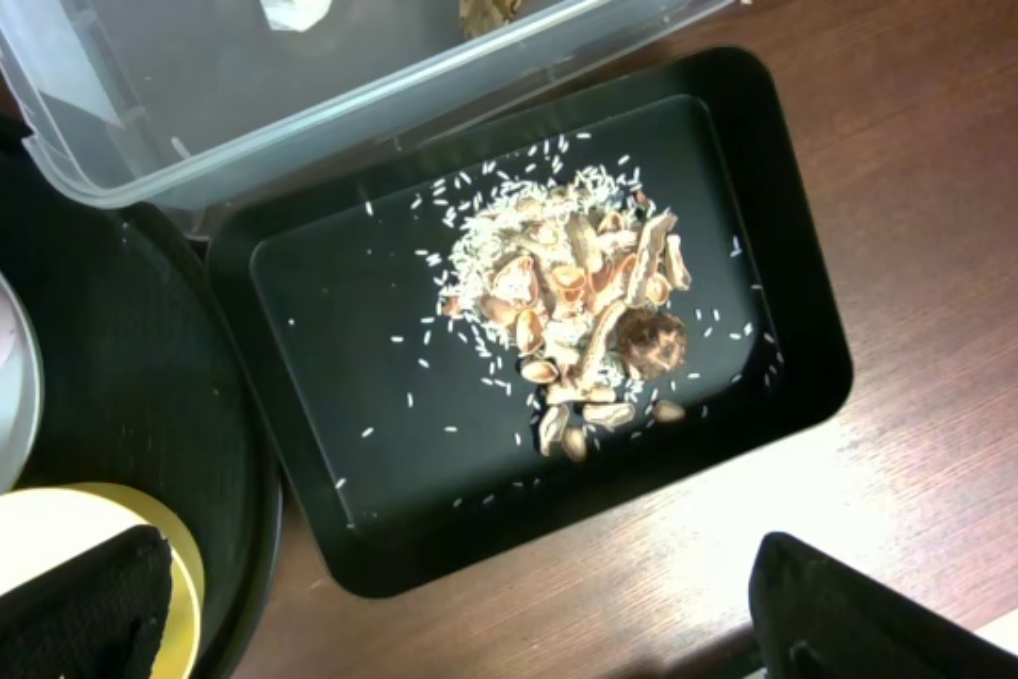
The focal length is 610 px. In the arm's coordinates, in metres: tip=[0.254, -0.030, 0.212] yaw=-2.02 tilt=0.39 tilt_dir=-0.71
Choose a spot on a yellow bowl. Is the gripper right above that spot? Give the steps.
Yellow bowl: pixel (23, 530)
Spot straight below the gripper: (412, 384)
Error right in the image ≈ -0.165 m
Error up in the image ≈ -0.057 m
Image right, in the arm's axes = (cos(yaw), sin(yaw)) = (cos(-2.02), sin(-2.02)) = (-0.434, -0.901)
Image up, in the arm's axes = (-sin(yaw), cos(yaw)) = (0.901, -0.434)
Move = error right × image right + error up × image up = -0.165 × (-0.434, -0.901) + (-0.057) × (0.901, -0.434) = (0.020, 0.173) m
New position = tip + move = (0.254, -0.030) + (0.020, 0.173) = (0.274, 0.143) m
Distance to move = √(0.020² + 0.173²) = 0.174 m
Lined up (within 0.02 m)? 0.174 ≥ 0.02, so no
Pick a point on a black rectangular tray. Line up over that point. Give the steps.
Black rectangular tray: pixel (447, 496)
Spot straight below the gripper: (412, 384)
Error right in the image ≈ 0.019 m
Error up in the image ≈ -0.060 m
Image right, in the arm's axes = (cos(yaw), sin(yaw)) = (cos(-2.02), sin(-2.02)) = (-0.434, -0.901)
Image up, in the arm's axes = (-sin(yaw), cos(yaw)) = (0.901, -0.434)
Move = error right × image right + error up × image up = 0.019 × (-0.434, -0.901) + (-0.060) × (0.901, -0.434) = (-0.062, 0.009) m
New position = tip + move = (0.254, -0.030) + (-0.062, 0.009) = (0.192, -0.021) m
Distance to move = √((-0.062)² + 0.009²) = 0.063 m
Lined up before the move (within 0.02 m)? 0.063 ≥ 0.02, so no
